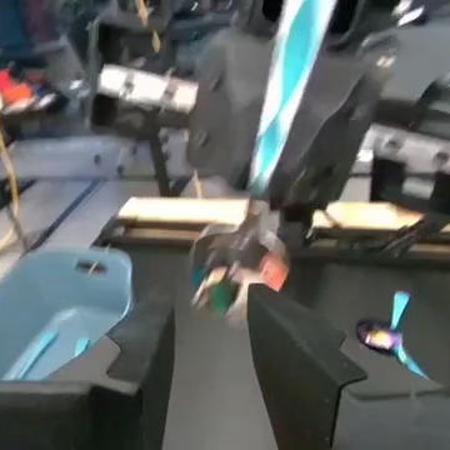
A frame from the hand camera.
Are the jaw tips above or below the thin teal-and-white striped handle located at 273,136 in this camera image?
below
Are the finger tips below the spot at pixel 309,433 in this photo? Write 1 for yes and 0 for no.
0
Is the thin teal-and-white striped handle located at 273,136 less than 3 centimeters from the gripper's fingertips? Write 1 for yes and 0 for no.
0
